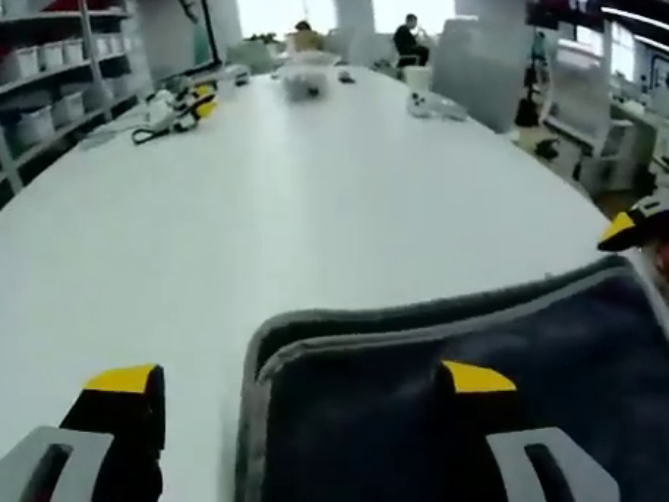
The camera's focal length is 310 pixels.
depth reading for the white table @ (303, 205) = 35.2 cm
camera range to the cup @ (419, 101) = 60.0 cm
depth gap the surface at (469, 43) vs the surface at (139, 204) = 43.0 cm
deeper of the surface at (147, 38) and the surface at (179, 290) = the surface at (147, 38)
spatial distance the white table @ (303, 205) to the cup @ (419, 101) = 42.8 cm
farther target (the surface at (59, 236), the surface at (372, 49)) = the surface at (372, 49)
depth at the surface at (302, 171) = 42.3 cm
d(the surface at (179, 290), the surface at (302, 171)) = 24.5 cm
